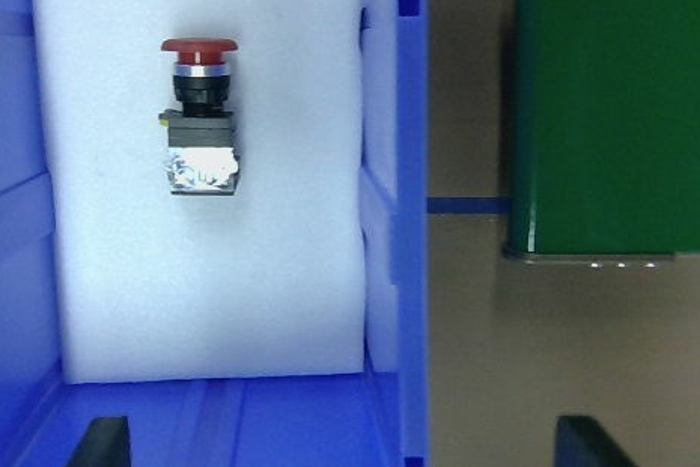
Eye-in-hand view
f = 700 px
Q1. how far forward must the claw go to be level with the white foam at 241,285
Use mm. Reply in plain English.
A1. The fingertips would draw even with the white foam at 241,285 after a forward move of 226 millimeters.

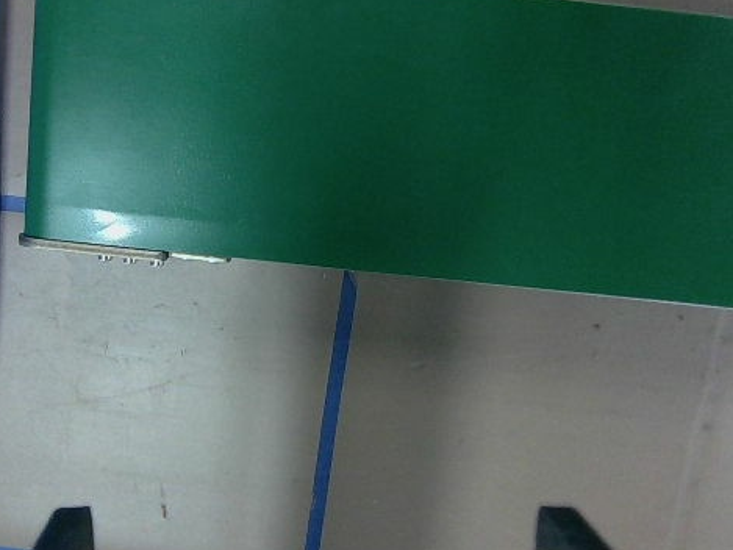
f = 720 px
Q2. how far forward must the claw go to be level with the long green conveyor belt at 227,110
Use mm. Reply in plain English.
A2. The fingertips would draw even with the long green conveyor belt at 227,110 after a forward move of 233 millimeters.

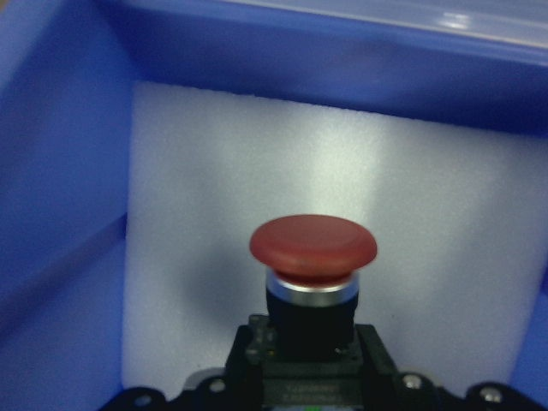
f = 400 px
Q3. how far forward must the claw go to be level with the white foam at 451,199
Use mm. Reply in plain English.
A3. The fingertips would draw even with the white foam at 451,199 after a forward move of 9 millimeters.

